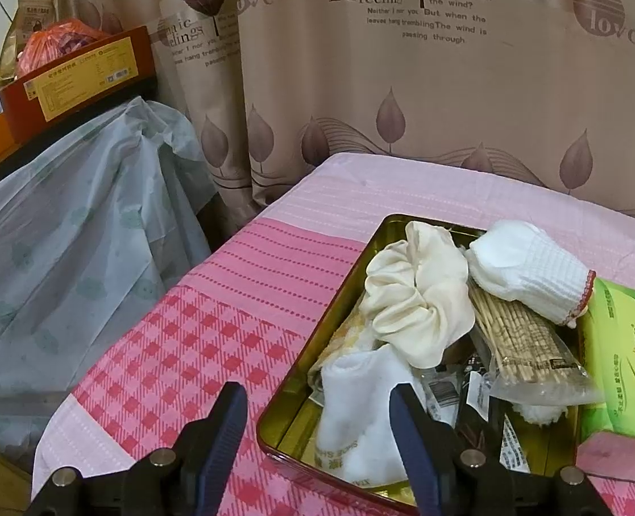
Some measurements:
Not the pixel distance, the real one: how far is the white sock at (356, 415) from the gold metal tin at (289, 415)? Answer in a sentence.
They're about 59 millimetres apart.
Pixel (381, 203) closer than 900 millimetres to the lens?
yes
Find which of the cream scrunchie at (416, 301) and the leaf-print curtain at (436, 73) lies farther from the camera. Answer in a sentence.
My answer is the leaf-print curtain.
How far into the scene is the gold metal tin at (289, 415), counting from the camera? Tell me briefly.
207 millimetres from the camera.
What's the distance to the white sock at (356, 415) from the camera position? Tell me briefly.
Estimated at 168 millimetres.
